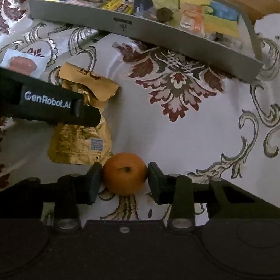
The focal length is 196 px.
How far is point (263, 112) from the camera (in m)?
0.193
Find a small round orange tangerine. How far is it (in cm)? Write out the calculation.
Position in the image: (124, 173)
Endpoints: (125, 152), (125, 195)
Apparent size = 195 - 152 = 43 px
True size ≈ 3.0 cm
Depth = focal length * true size / apparent size = 196 * 3.0 / 43 = 13.7 cm
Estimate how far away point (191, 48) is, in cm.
21.2
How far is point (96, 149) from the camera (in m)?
0.180
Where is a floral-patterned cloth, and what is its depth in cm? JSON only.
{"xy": [201, 128], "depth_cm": 18.6}
